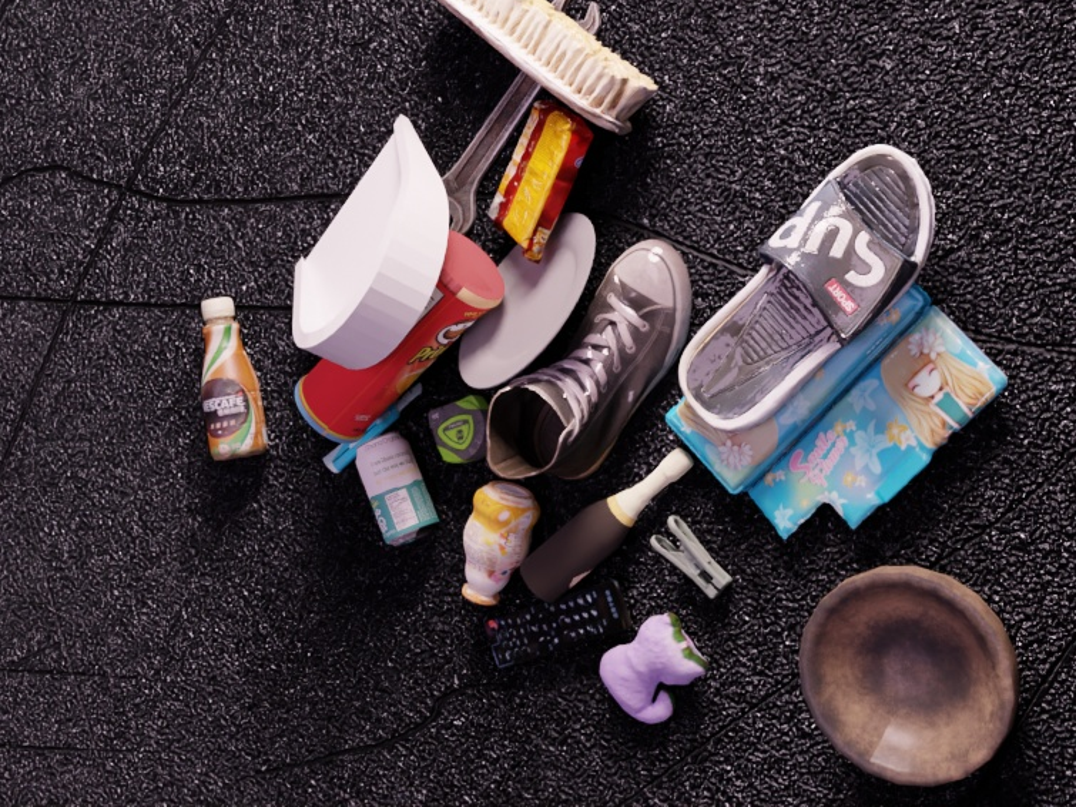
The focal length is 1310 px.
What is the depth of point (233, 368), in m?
1.331
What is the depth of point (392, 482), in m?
1.230
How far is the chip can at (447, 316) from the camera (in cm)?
120.2
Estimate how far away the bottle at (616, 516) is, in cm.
114.9
